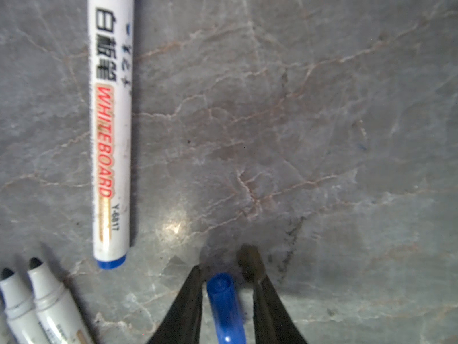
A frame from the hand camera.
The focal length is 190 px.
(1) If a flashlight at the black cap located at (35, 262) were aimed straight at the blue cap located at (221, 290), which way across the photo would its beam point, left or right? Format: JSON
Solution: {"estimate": "right"}
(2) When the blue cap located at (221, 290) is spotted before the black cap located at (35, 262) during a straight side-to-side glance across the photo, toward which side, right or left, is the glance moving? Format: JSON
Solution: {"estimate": "left"}
